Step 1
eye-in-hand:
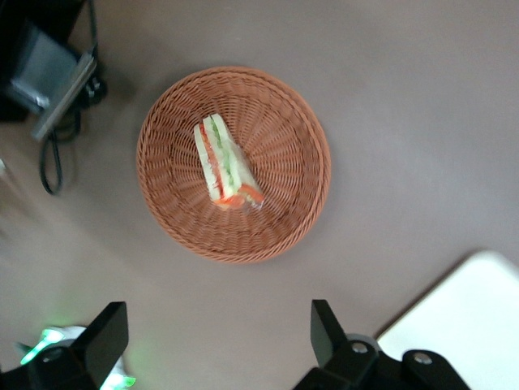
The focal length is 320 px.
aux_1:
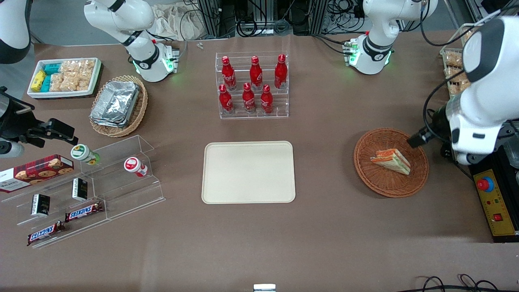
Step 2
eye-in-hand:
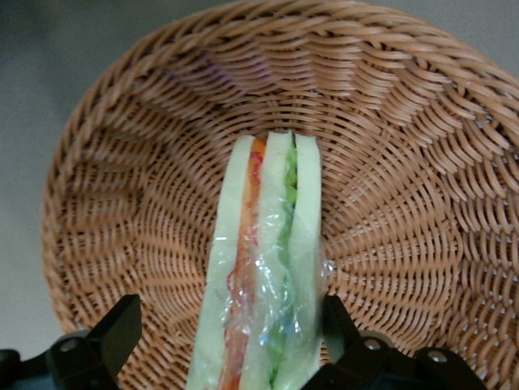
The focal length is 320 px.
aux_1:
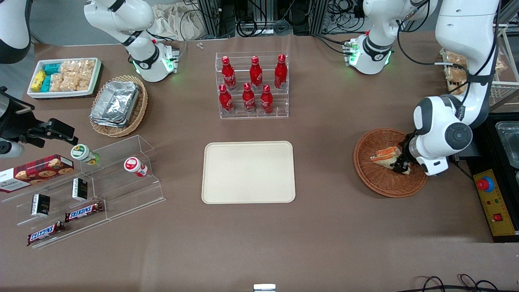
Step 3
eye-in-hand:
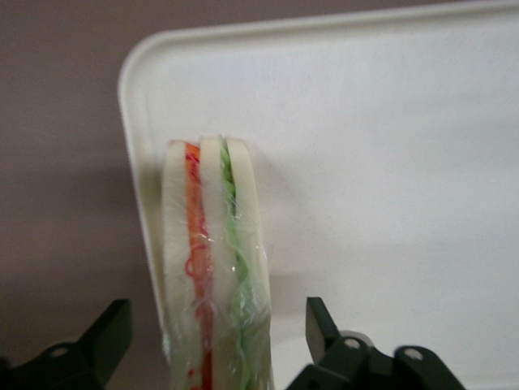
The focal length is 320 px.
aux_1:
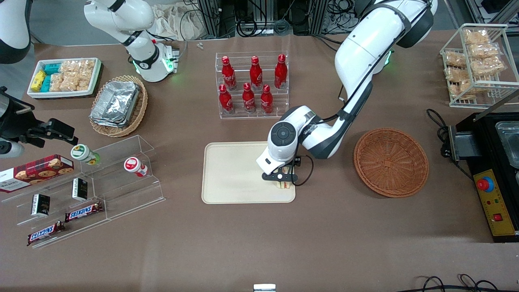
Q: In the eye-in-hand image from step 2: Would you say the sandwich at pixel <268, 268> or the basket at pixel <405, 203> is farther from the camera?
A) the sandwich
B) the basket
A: B)
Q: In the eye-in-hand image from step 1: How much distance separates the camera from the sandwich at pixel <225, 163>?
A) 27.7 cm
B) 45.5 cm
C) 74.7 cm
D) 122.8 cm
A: B)
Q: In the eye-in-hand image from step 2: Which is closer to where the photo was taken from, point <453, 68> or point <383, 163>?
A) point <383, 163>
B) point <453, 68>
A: B)
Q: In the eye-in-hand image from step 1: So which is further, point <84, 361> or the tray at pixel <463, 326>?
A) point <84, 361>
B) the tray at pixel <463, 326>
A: B)
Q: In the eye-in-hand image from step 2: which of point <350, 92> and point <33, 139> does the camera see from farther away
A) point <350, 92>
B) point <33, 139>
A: B)
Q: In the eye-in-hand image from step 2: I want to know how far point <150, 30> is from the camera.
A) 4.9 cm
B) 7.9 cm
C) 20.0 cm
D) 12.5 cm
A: C)
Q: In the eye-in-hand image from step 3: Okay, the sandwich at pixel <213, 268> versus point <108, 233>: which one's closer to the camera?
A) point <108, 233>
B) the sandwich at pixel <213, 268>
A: B)
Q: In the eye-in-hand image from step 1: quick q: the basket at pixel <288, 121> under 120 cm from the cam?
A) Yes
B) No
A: A)
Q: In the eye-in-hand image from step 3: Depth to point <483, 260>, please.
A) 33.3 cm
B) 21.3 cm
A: B)
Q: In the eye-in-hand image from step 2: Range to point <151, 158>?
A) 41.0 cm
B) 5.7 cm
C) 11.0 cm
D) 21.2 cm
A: D)
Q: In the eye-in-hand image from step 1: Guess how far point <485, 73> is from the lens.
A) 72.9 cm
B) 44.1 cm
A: B)
